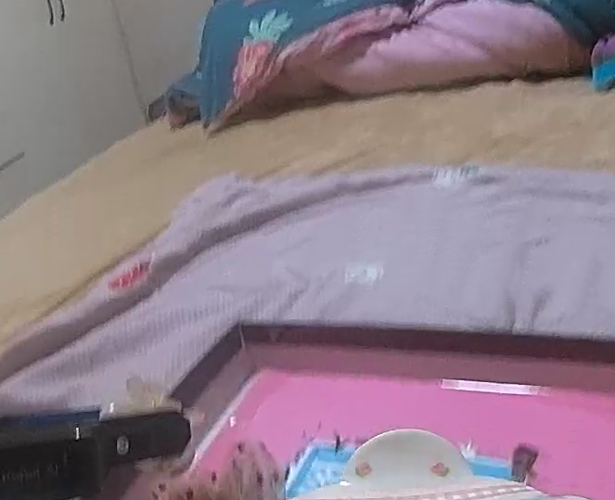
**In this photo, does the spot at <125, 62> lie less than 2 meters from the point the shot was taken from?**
no

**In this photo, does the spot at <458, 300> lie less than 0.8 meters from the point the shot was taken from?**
yes

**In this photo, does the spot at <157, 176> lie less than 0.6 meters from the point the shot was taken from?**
no

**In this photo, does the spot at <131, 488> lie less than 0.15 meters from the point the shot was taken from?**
no

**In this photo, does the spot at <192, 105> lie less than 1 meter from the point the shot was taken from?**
no

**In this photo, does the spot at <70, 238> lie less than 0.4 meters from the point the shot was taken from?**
no

